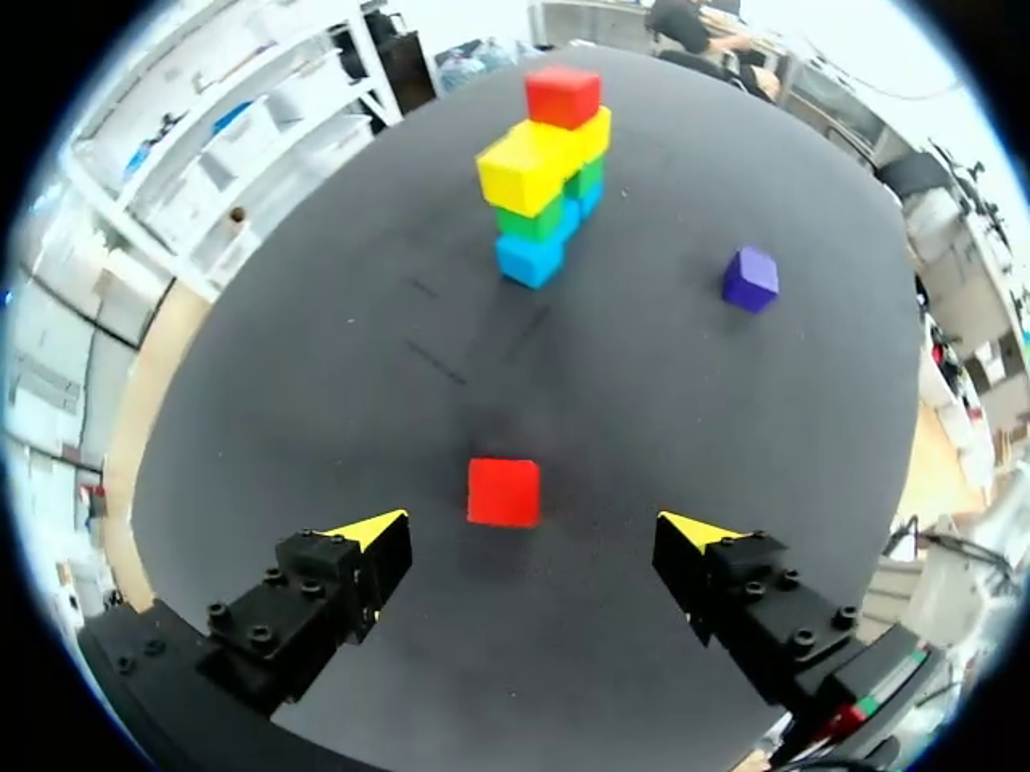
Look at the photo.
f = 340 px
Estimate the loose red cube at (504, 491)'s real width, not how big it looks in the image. 0.032 metres
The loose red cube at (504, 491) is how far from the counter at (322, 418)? 0.142 metres
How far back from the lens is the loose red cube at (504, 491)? 0.148 metres
